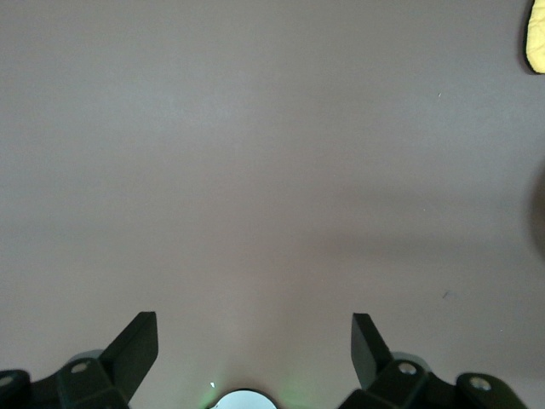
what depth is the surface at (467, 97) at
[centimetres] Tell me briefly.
57 cm or so.
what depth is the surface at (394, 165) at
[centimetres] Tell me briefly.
60 cm or so.
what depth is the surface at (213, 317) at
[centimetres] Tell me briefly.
68 cm or so.
